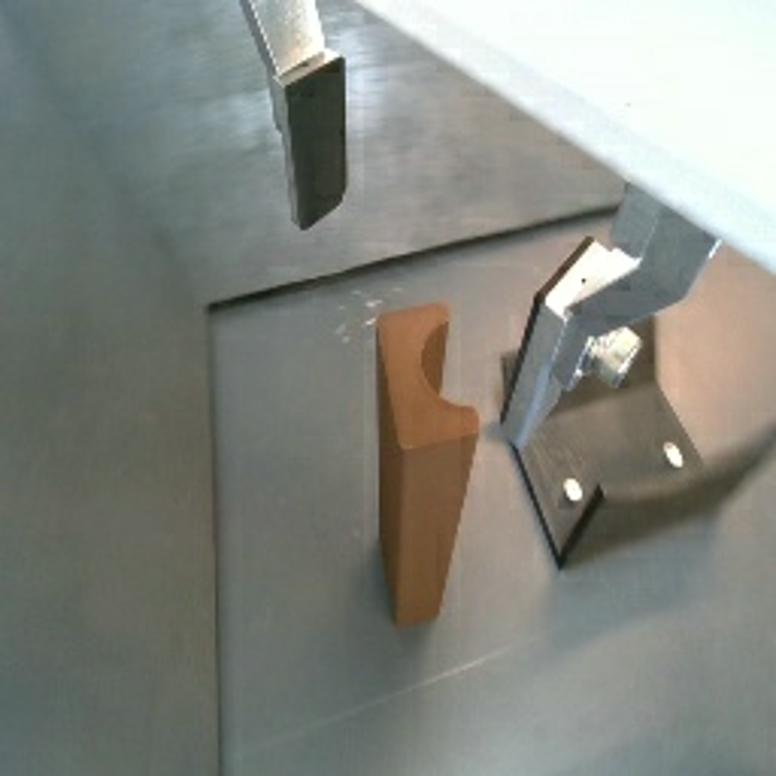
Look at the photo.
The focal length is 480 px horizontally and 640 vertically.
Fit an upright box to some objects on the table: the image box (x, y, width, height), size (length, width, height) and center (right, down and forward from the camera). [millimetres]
- orange wooden block: [376, 303, 103, 321]; [48, 31, 150]; [12, 43, 232] mm

